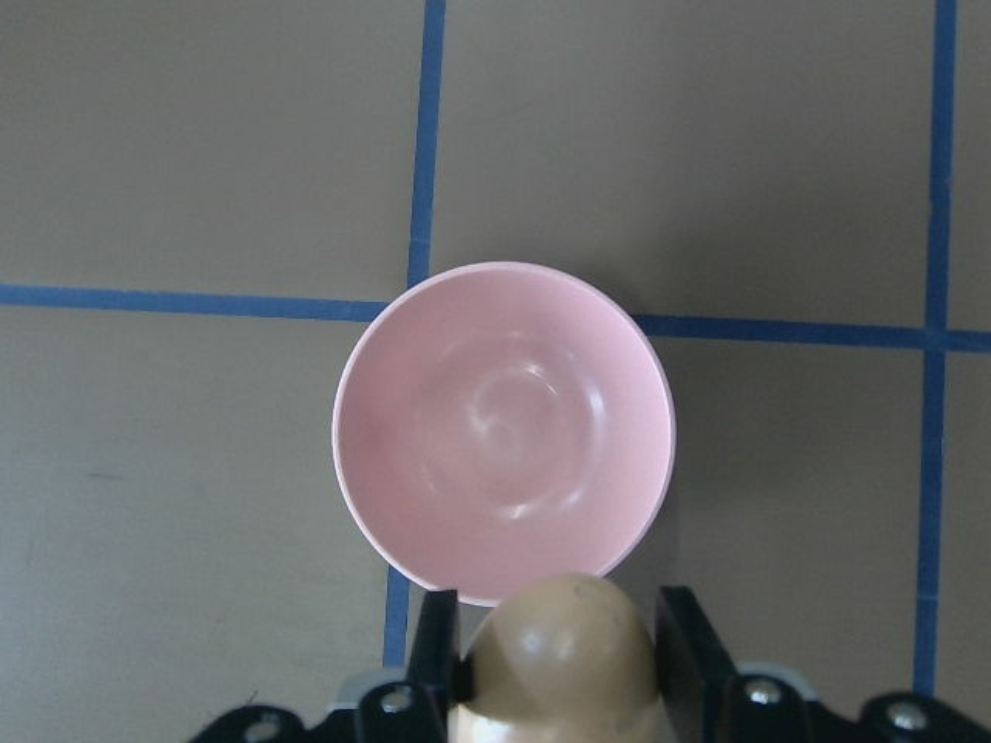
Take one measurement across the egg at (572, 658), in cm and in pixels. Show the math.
Real size ≈ 3.9 cm
Endpoints: (466, 658), (654, 658)
Apparent size = 654 − 466 = 188 px
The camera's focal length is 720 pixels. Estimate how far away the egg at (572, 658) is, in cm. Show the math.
Depth = focal length × real size ÷ apparent size = 720 × 3.9 ÷ 188 = 14.9 cm
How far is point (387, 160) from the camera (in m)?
0.343
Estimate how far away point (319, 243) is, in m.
0.343
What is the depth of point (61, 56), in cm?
35.2
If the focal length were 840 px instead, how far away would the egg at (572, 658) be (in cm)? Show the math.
Depth = focal length × real size ÷ apparent size = 840 × 3.9 ÷ 188 = 17.4 cm
